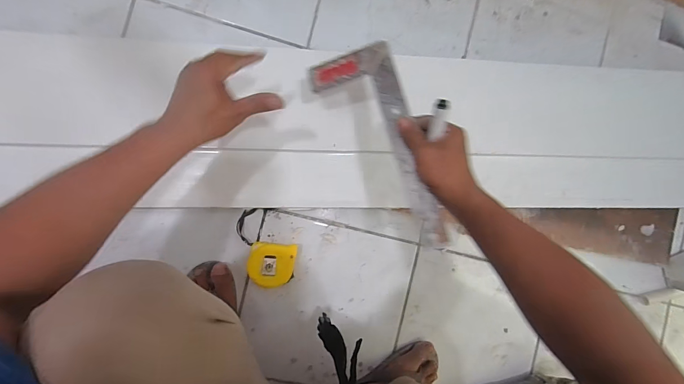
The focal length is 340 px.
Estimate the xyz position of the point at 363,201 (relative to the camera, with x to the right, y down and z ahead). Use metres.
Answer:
(0.039, 0.017, 0.611)

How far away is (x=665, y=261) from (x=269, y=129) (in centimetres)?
84.7

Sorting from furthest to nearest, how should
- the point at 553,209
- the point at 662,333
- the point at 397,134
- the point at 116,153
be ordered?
the point at 662,333 → the point at 553,209 → the point at 397,134 → the point at 116,153

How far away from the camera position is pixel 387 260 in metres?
0.65

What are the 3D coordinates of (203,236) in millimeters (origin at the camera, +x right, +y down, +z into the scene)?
(-239, 76, 591)

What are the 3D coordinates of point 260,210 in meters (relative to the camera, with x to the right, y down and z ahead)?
(-0.145, 0.032, 0.606)

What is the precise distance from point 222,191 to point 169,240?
0.417 ft

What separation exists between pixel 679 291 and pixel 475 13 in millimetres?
712

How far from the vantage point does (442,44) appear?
65.6 cm

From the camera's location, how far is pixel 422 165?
1.392ft

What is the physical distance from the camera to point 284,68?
1.939 feet

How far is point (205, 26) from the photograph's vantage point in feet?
1.93

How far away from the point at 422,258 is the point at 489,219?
0.29 m

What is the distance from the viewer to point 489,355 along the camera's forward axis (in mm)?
680

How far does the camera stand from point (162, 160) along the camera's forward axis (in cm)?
35.8

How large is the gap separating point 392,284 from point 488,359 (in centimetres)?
25.2

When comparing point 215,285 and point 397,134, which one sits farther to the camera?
point 215,285

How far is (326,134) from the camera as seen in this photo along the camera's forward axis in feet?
1.91

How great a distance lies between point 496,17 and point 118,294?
751 mm

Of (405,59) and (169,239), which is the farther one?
(405,59)

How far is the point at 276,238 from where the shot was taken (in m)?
0.61

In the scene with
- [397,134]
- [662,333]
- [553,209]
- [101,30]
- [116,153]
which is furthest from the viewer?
[662,333]

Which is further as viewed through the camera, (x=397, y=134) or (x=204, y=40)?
(x=204, y=40)
